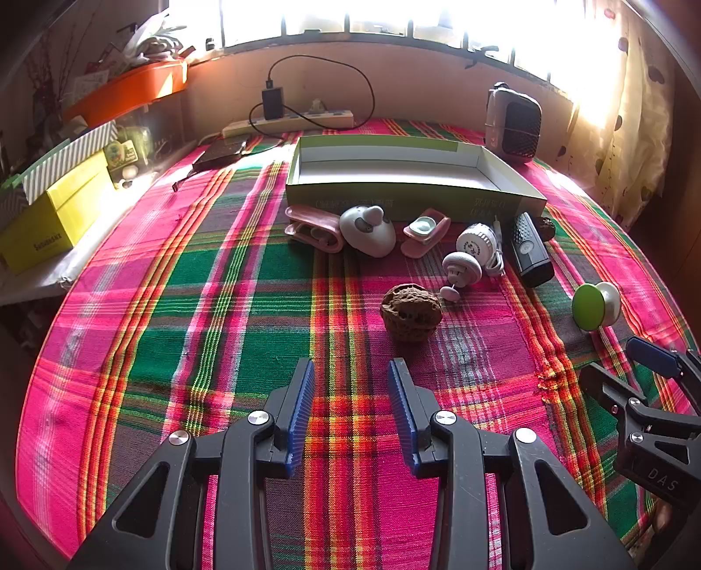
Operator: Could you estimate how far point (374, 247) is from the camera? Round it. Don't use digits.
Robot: Seventeen centimetres
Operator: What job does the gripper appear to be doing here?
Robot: Probably picking up small objects, perhaps to put them in the box.
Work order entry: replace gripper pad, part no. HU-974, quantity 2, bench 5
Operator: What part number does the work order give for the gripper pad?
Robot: The part number is HU-974.
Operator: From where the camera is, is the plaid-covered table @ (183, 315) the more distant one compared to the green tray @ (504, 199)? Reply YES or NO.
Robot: NO
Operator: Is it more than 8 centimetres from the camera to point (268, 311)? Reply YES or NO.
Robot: YES
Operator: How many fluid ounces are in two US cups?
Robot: 16 fluid ounces.
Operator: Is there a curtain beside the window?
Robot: Yes, on the right.
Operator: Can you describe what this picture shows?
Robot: A dark two-jawed gripper reaches over a table with a bright plaid cloth, where a brown walnut-like object and several small items sit in front of a shallow open box near a sunny window.
